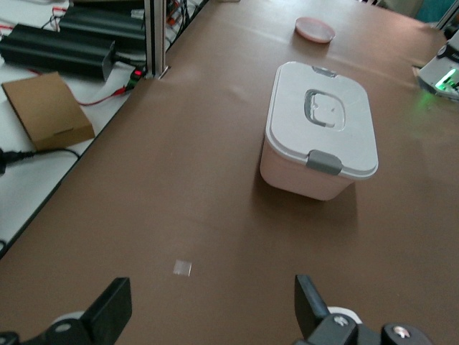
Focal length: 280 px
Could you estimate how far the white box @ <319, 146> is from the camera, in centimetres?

The camera is 53.3 cm from the white box @ <319, 146>.

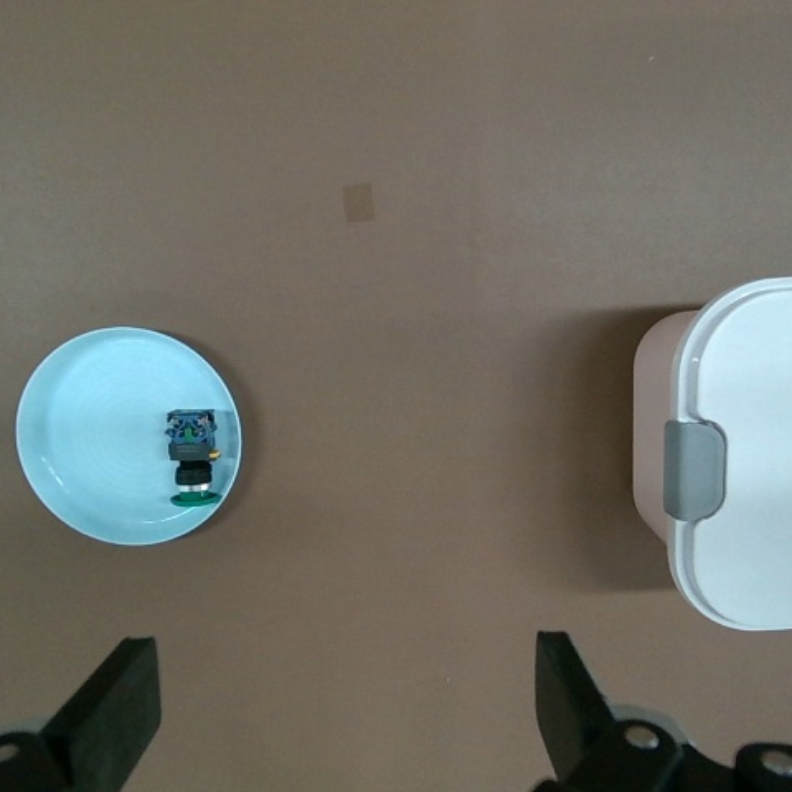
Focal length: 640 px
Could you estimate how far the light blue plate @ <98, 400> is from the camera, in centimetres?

The camera is 53.5 cm from the light blue plate @ <98, 400>.

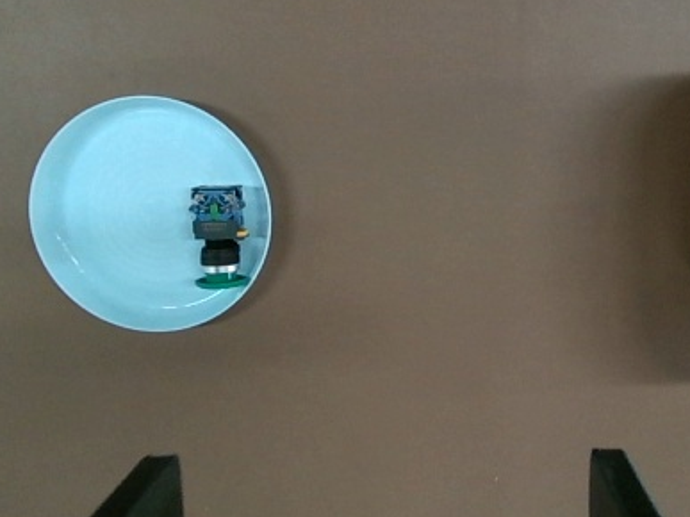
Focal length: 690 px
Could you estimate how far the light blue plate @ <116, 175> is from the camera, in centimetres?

The camera is 53.7 cm from the light blue plate @ <116, 175>.

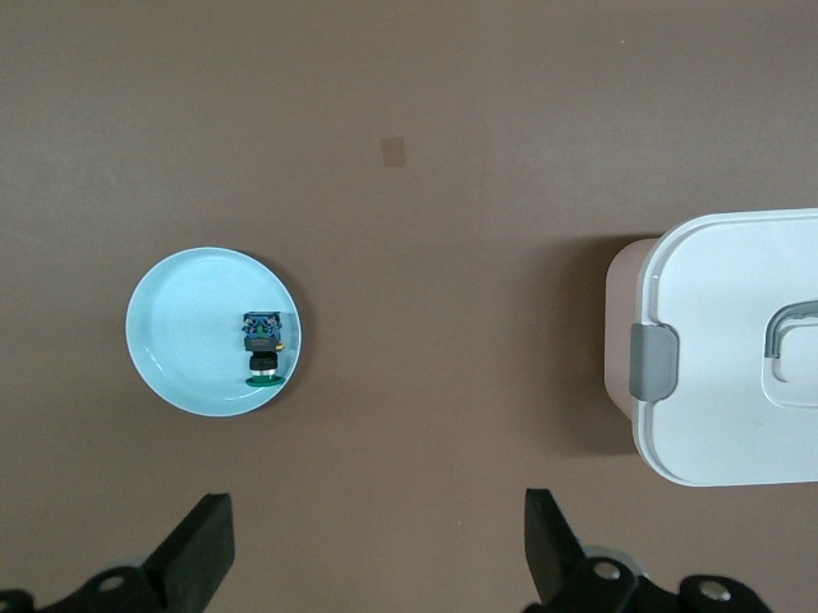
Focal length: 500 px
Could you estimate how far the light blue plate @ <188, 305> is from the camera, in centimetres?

The camera is 53.3 cm from the light blue plate @ <188, 305>.

